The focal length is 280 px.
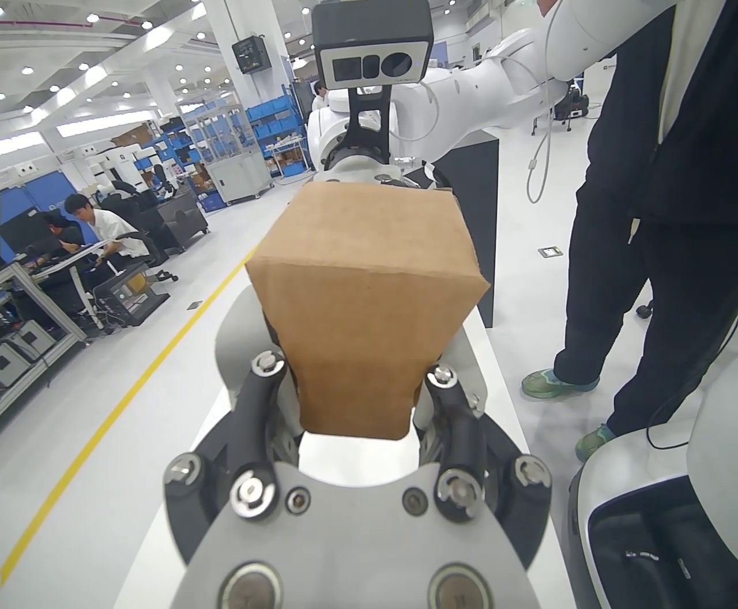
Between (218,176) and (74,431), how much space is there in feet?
16.57

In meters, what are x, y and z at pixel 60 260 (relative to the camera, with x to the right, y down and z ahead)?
(-2.597, -0.417, 2.211)

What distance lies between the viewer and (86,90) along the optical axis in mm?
4911

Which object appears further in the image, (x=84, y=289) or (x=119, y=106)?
(x=119, y=106)

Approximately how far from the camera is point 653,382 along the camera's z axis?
2.172 ft

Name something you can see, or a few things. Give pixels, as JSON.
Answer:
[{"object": "carton", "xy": [370, 300]}]

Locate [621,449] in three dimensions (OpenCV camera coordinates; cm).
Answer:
(63.8, 34.4, 62.3)

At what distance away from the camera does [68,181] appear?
5.12 m

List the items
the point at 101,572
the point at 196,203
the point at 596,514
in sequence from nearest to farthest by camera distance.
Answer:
the point at 596,514
the point at 101,572
the point at 196,203

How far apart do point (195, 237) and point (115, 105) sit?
4.17 metres

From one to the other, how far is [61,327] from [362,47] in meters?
3.47

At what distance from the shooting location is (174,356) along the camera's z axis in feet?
6.49

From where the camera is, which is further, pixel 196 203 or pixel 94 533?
pixel 196 203

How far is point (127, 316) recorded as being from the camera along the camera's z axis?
244.1 cm

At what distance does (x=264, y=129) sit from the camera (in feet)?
18.49

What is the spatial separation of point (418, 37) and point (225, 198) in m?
6.37

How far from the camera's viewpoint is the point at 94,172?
10.553ft

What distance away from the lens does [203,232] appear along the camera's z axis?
4.52 m
